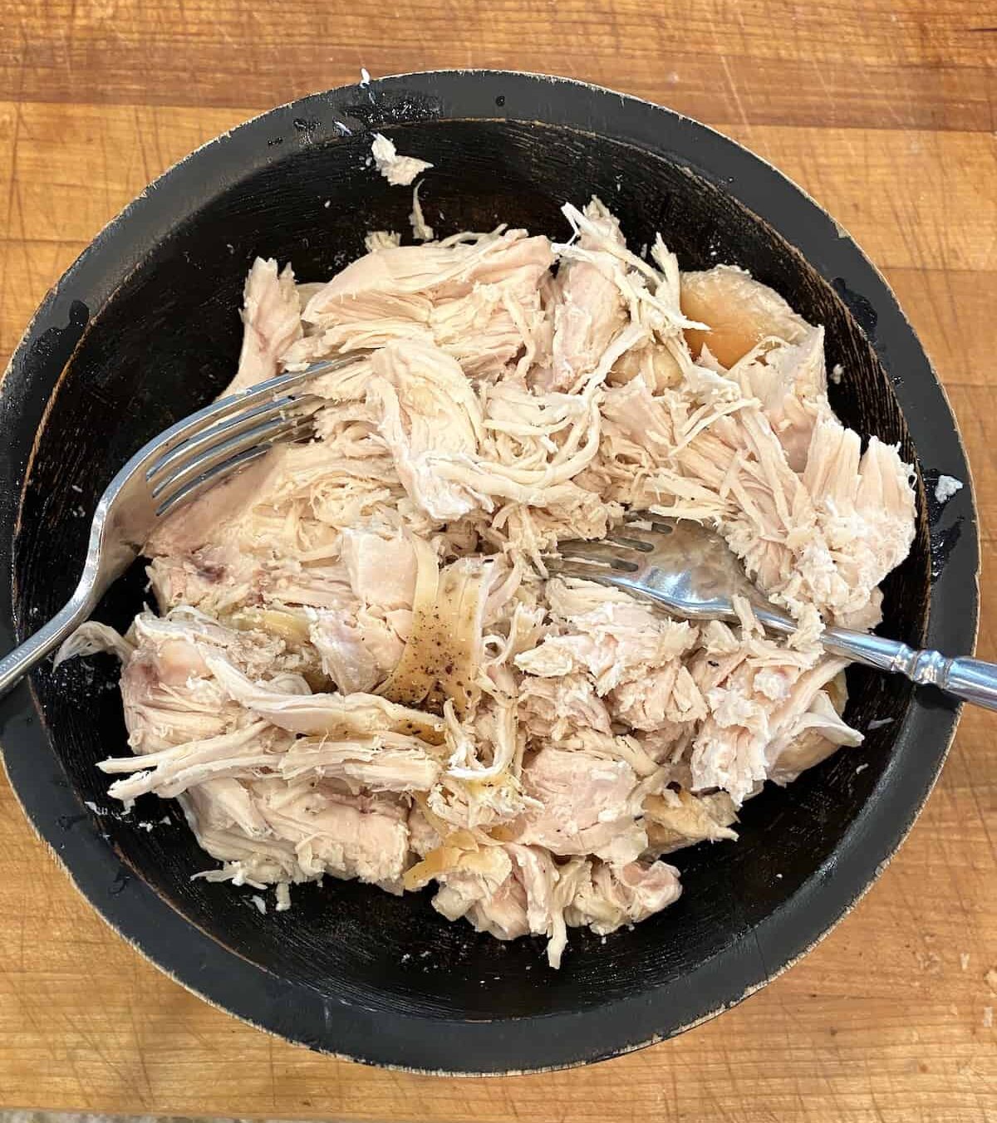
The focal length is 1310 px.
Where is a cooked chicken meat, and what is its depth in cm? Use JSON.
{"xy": [447, 602], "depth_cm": 34.4}
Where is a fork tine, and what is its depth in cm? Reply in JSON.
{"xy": [239, 405], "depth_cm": 34.8}
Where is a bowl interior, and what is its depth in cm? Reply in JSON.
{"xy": [197, 356], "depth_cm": 36.7}
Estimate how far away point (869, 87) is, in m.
0.414
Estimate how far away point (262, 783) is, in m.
0.344
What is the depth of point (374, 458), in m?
0.364
